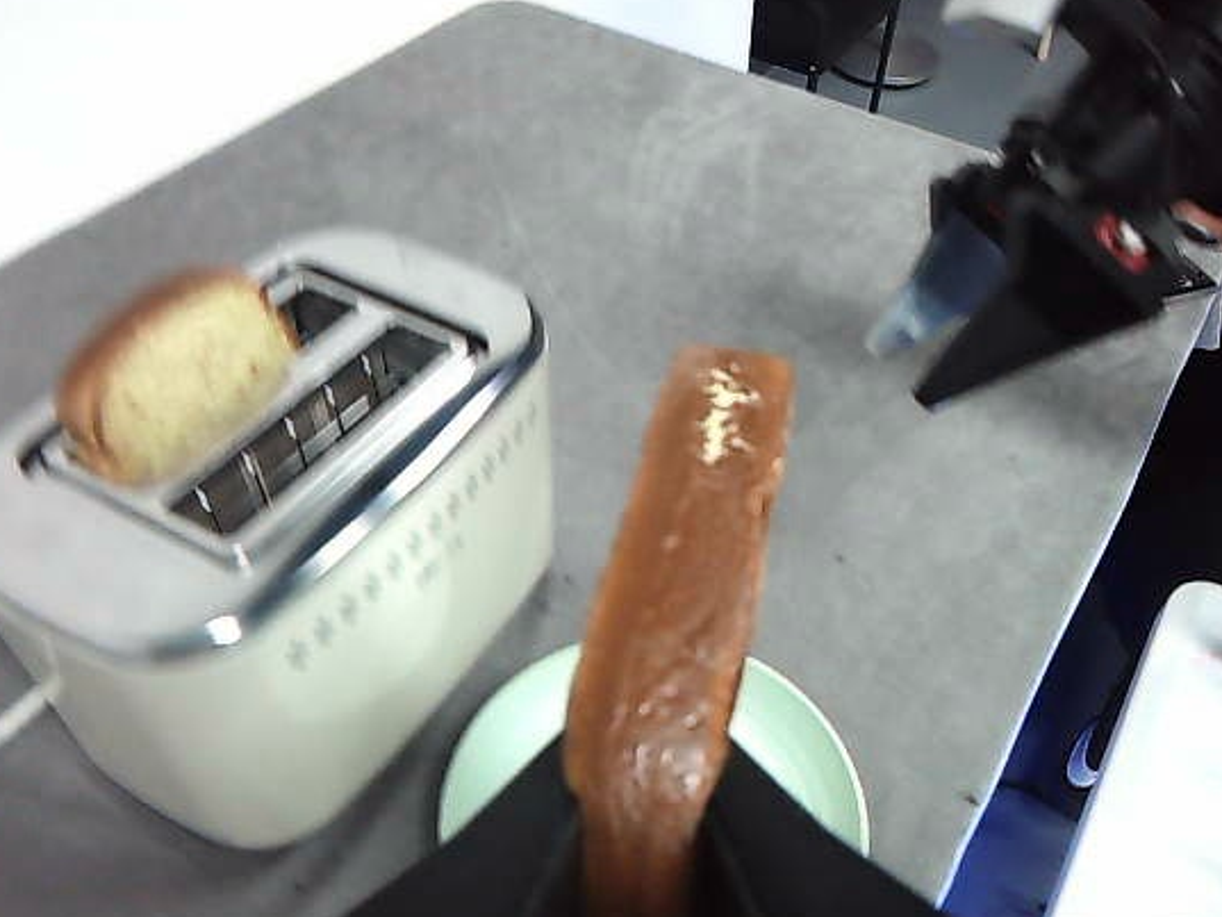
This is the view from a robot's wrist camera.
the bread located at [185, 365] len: 9.9 centimetres
